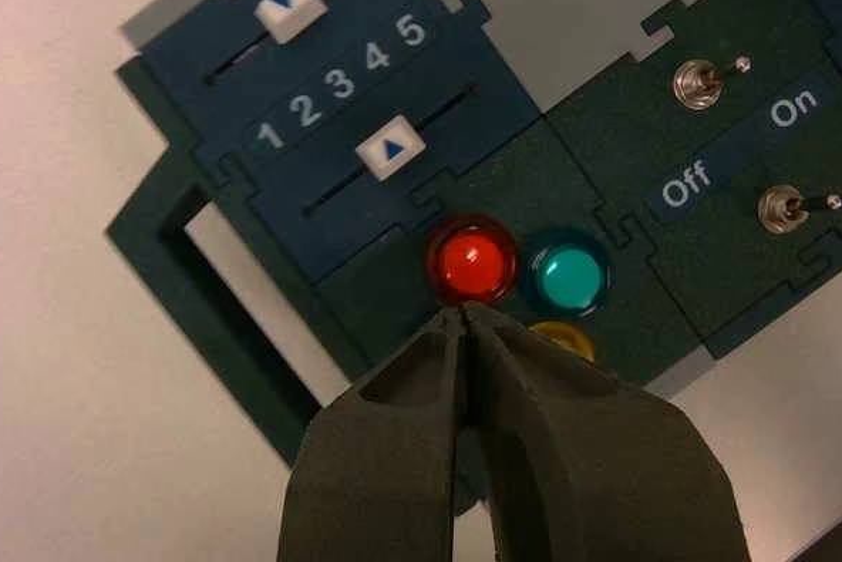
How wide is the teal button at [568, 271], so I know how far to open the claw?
2.2cm

